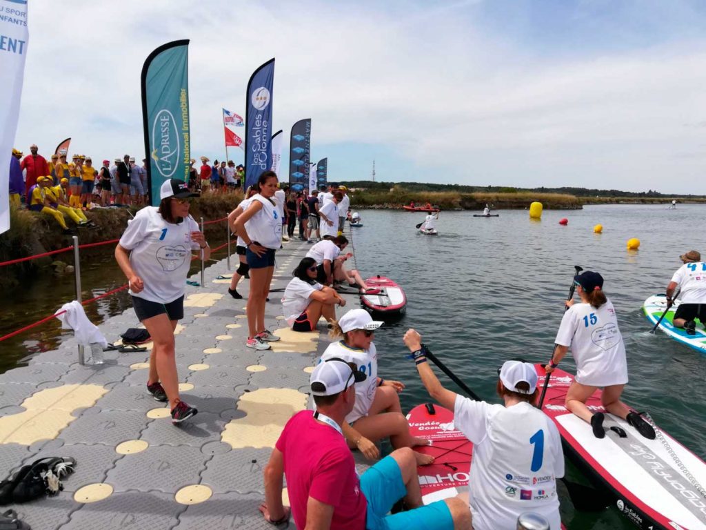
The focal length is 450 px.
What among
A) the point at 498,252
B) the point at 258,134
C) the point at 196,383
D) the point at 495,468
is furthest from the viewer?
the point at 498,252

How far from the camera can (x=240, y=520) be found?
110 inches

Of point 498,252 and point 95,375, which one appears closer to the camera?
point 95,375

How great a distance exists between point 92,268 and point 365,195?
64225 mm

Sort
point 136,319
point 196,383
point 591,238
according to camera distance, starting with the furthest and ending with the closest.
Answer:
1. point 591,238
2. point 136,319
3. point 196,383

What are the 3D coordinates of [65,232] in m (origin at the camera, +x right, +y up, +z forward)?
(-8.22, 0.94, 12.95)

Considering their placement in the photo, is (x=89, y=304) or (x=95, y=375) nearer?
(x=95, y=375)

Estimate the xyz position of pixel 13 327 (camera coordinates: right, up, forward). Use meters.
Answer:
(-6.27, -1.15, 8.35)

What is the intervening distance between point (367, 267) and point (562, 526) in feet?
49.9

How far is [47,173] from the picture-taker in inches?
509

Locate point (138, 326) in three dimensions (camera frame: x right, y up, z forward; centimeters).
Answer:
(-305, -88, 641)

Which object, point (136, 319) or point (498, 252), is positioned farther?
point (498, 252)

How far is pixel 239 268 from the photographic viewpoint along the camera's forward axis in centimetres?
833

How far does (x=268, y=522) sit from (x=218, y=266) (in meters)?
9.60

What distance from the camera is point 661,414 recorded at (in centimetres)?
612

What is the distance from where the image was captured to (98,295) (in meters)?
10.9

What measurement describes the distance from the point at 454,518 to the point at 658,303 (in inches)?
433

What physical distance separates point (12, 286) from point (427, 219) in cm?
2518

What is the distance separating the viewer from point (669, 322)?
31.6ft

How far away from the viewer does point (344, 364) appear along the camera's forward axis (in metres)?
2.32

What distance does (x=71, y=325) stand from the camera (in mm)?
4582

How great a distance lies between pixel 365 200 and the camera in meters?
75.2

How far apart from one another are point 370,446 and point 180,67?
4850 millimetres
